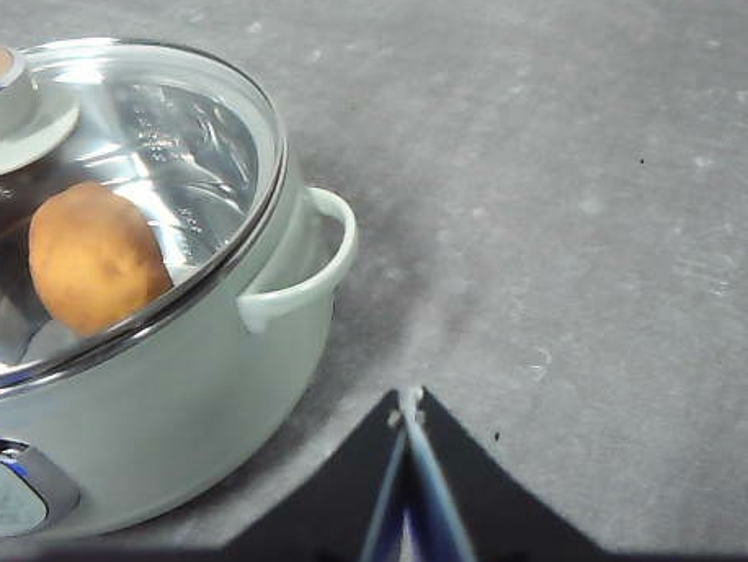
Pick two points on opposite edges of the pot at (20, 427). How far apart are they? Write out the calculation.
True size ≈ 24.5 cm
Edge pixels: (114, 40), (114, 528)
Apparent size = 528 − 40 = 488 px
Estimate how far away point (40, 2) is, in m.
0.75
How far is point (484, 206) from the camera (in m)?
0.50
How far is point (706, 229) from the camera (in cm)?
46.3
